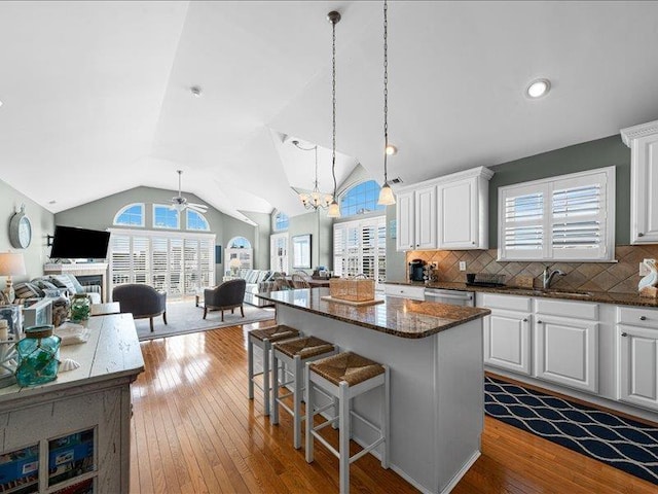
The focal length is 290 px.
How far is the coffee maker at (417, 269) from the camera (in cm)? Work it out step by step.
Edges: (417, 258), (417, 281)
True size ≈ 34.4 cm
Apparent size = 281 - 258 = 23 px
Depth = focal length × true size / apparent size = 290 × 34.4 / 23 = 433.7 cm
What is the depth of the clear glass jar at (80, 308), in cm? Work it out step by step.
Edges: (80, 294), (80, 322)
True size ≈ 20.2 cm
Apparent size = 322 - 294 = 28 px
Depth = focal length × true size / apparent size = 290 × 20.2 / 28 = 209.2 cm
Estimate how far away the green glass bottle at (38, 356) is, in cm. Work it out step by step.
Edges: (38, 326), (38, 385)
True size ≈ 22.2 cm
Apparent size = 385 - 326 = 59 px
Depth = focal length × true size / apparent size = 290 × 22.2 / 59 = 109.1 cm
